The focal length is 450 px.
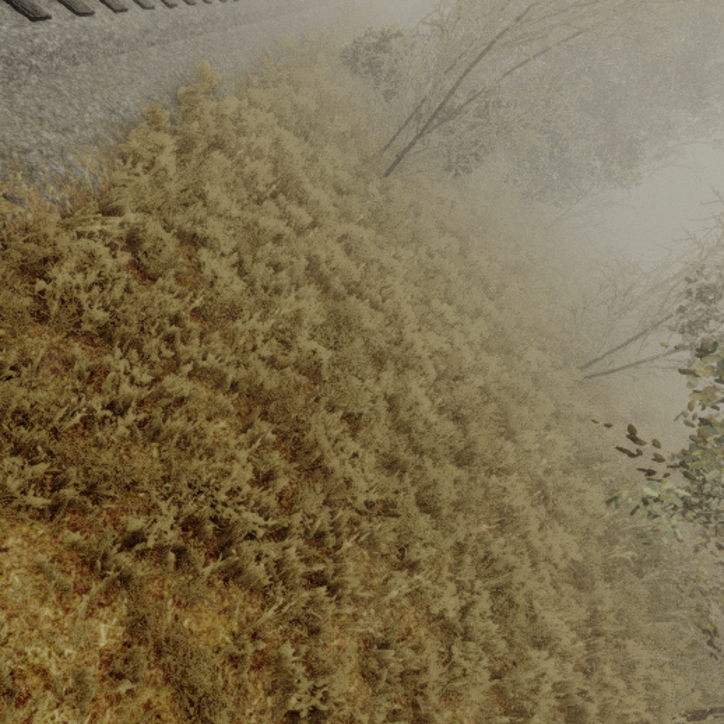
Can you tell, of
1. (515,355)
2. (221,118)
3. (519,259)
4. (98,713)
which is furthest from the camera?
(519,259)

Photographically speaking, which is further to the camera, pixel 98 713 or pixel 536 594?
pixel 536 594

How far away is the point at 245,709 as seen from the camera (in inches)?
130

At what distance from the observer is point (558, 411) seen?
10098 millimetres

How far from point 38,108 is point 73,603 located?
16.2ft

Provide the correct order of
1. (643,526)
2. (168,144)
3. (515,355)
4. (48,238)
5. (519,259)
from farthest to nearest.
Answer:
(519,259) → (515,355) → (643,526) → (168,144) → (48,238)

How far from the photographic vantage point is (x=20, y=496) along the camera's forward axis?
8.80ft

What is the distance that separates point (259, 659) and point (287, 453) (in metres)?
1.90

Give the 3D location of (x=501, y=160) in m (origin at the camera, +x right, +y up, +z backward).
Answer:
(8.59, 12.66, -28.34)

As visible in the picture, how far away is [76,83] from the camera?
5.25 m

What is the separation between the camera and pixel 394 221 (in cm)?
958

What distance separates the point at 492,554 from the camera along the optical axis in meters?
5.45

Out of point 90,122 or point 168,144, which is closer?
point 90,122

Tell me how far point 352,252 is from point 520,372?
4673 mm

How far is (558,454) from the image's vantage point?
846cm

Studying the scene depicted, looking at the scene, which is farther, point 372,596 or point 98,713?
point 372,596

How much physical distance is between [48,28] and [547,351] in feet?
39.3

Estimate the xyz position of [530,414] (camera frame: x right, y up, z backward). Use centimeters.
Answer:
(300, -93, -831)

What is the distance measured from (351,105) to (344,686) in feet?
45.0

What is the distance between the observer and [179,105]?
22.4 feet

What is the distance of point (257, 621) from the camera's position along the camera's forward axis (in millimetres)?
3541

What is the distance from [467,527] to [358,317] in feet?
10.3

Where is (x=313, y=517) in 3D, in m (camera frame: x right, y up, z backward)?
(-0.49, -1.52, -4.40)
